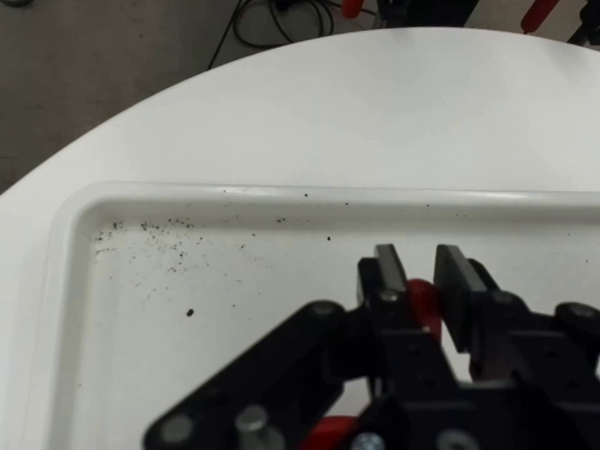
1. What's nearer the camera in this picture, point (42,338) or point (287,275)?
Point (42,338)
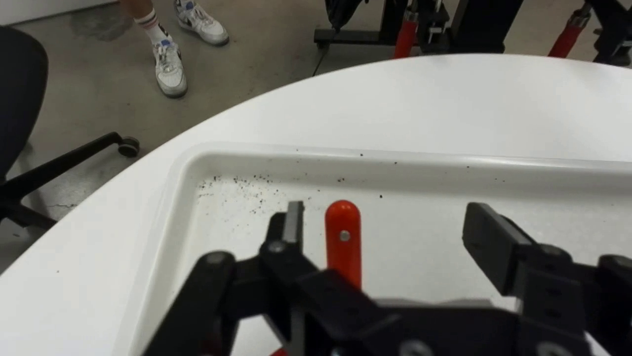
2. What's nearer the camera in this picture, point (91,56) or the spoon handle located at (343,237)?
The spoon handle located at (343,237)
